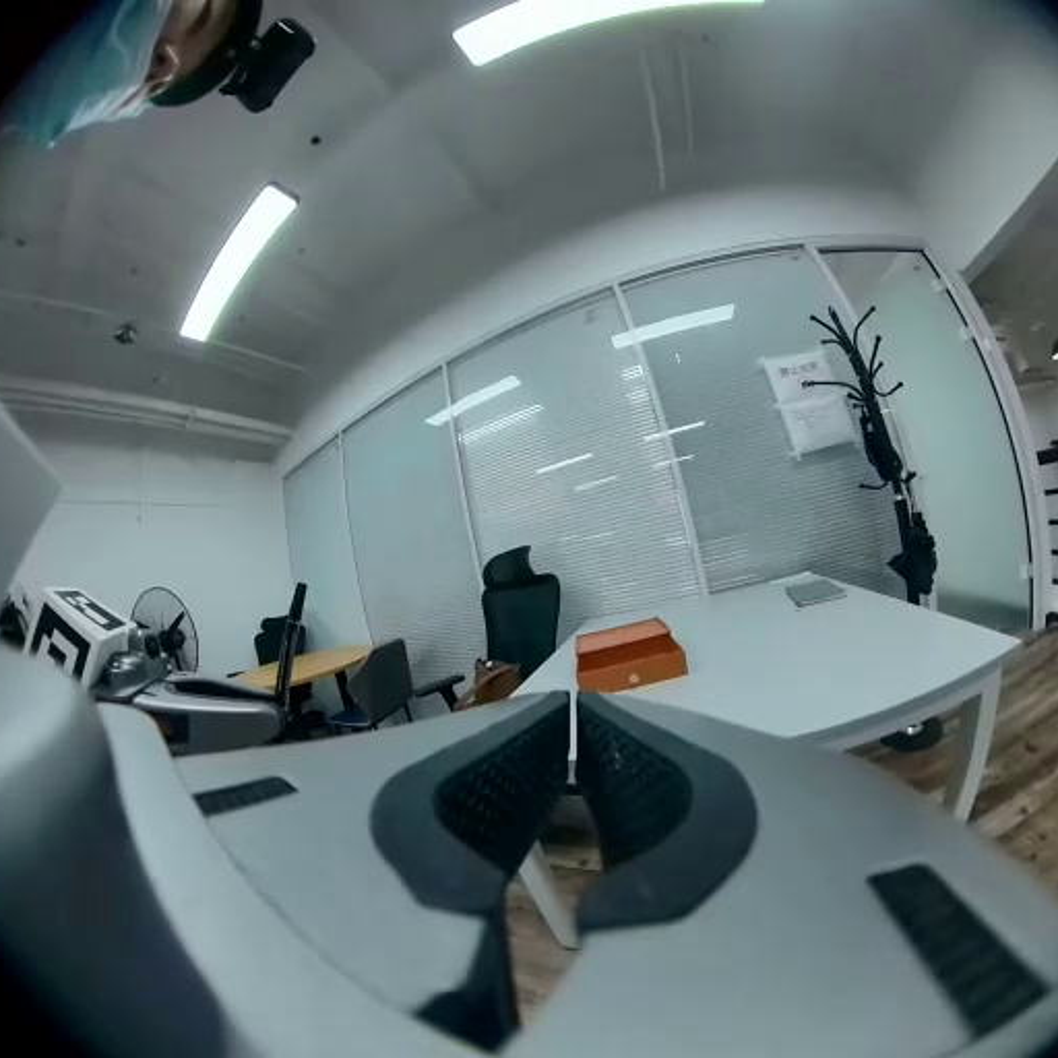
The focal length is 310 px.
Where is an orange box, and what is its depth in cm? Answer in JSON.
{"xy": [645, 662], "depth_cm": 62.0}
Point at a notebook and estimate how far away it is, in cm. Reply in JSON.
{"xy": [806, 594], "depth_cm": 85.2}
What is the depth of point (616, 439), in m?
1.45
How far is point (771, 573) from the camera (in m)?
1.23
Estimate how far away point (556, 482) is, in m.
1.54
